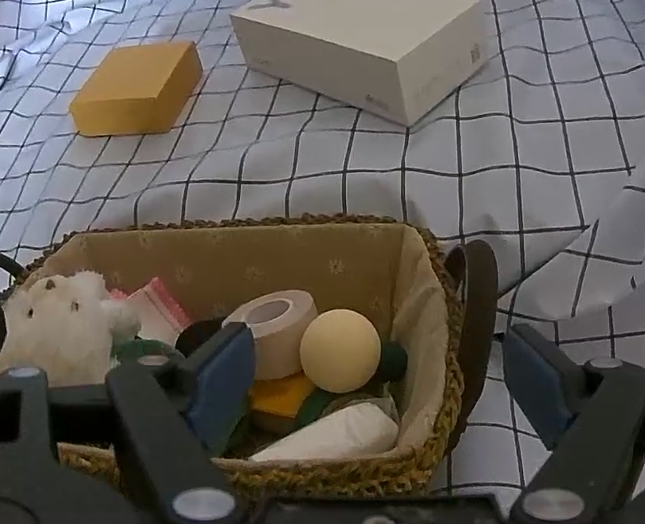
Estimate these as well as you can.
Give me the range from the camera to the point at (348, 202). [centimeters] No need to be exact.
Approx. 35cm

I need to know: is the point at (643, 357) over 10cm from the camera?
Yes

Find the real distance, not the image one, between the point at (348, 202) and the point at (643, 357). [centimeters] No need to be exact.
Approx. 20cm

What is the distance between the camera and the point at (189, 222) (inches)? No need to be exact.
Approx. 14in

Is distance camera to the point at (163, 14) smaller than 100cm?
Yes

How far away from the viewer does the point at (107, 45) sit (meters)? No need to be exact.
Approx. 0.58m

